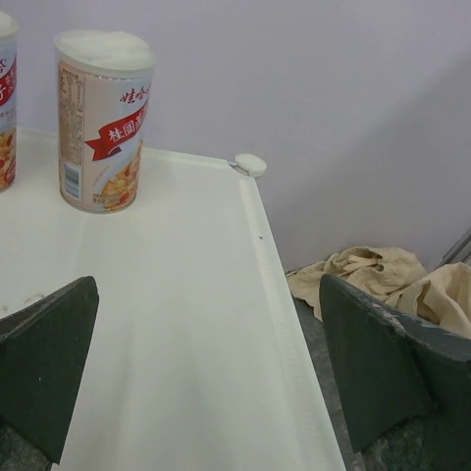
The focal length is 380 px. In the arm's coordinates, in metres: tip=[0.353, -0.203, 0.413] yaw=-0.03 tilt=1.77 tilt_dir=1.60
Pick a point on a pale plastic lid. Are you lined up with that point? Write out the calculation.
Pale plastic lid: pixel (116, 54)
Where the gripper would land if lowered vertically: (163, 402)
Offset right in the picture: about -0.070 m
Offset up in the picture: about 0.161 m
Picture right, in the arm's axes = (cos(yaw), sin(yaw)) = (cos(-0.03), sin(-0.03)) = (1.000, -0.030)
Picture up, in the arm's axes = (-sin(yaw), cos(yaw)) = (0.030, 1.000)
Move = offset right * picture right + offset up * picture up = -0.070 * (1.000, -0.030) + 0.161 * (0.030, 1.000) = (-0.065, 0.163) m
Goal = tip + move = (0.353, -0.203) + (-0.065, 0.163) = (0.288, -0.040) m
Distance to move = sqrt((-0.065)^2 + 0.163^2) = 0.175 m
Lined up (within 0.02 m)? 0.175 >= 0.02, so no
